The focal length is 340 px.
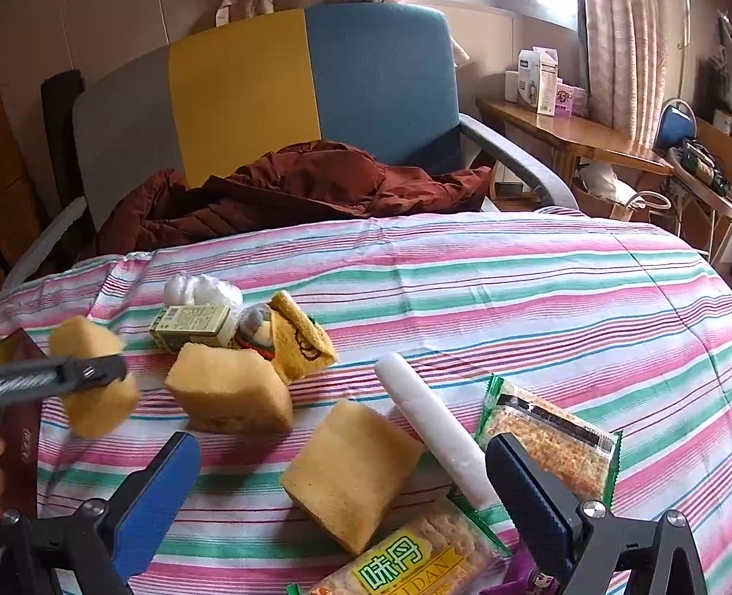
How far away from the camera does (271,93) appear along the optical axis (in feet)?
2.42

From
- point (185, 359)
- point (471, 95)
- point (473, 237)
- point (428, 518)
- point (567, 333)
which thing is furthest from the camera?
point (471, 95)

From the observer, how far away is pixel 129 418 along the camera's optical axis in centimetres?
20.6

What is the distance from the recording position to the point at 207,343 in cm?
23.8

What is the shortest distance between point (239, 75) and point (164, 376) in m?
0.80

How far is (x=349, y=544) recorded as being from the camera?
0.451 feet

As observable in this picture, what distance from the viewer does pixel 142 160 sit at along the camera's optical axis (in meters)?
0.76

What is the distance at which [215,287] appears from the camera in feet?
0.89

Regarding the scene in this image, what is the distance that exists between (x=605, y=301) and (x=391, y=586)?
322 millimetres

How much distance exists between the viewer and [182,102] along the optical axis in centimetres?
70.9

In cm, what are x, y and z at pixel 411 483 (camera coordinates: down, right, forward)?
(11.0, 2.9, 18.2)

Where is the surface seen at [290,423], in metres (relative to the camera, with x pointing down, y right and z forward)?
(0.083, -0.049, 0.213)

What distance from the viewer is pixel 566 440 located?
0.573ft

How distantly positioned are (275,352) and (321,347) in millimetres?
31

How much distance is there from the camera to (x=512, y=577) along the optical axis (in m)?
0.12

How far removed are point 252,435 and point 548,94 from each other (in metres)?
1.21

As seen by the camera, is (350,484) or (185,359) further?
(185,359)

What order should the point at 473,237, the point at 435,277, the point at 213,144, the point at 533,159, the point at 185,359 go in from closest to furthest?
1. the point at 185,359
2. the point at 435,277
3. the point at 473,237
4. the point at 533,159
5. the point at 213,144

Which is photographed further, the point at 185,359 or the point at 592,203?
the point at 592,203

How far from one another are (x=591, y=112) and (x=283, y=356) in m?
1.48

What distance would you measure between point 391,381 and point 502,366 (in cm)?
11.2

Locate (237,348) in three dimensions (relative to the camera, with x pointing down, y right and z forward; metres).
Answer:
(0.033, -0.085, 0.216)

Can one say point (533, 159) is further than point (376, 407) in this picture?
Yes
